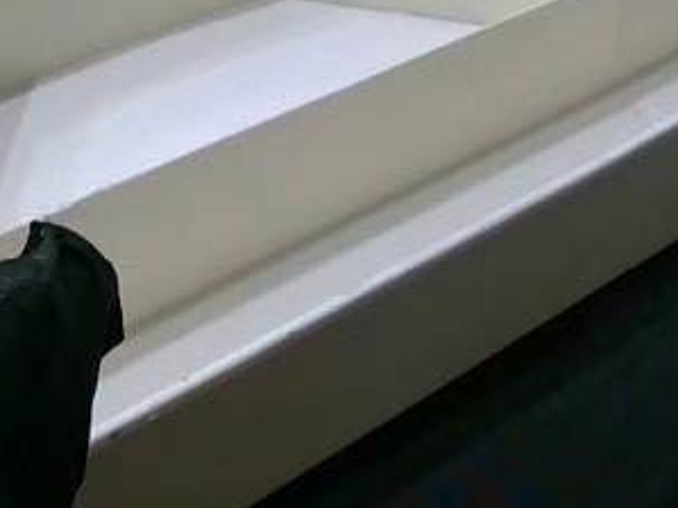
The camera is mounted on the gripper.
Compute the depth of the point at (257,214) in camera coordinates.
Around 181 mm.
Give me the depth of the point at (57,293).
Close to 88 mm.
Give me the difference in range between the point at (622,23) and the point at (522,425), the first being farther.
by 69 mm
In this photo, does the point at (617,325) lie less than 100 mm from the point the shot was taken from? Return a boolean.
false
